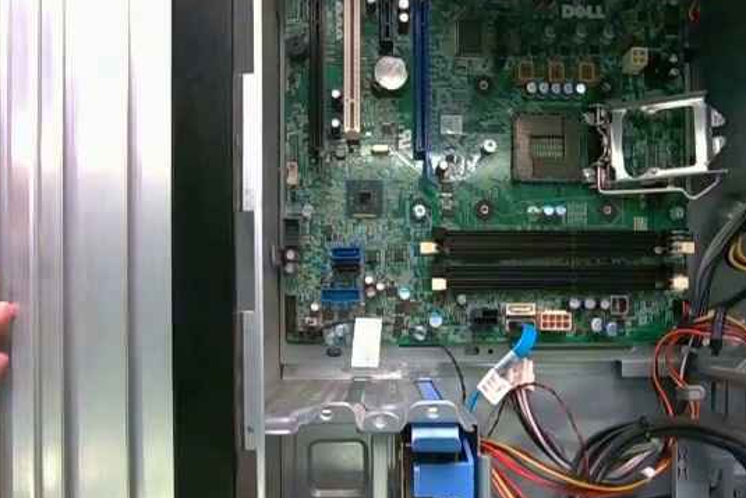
Can the hand, opened 1 inch, get around the processor chip @ (544, 140)? Answer: No
how far is it the processor chip @ (544, 140) to the motherboard @ (445, 214)
Roughly is fine. Write numbers in words. Answer: Three inches
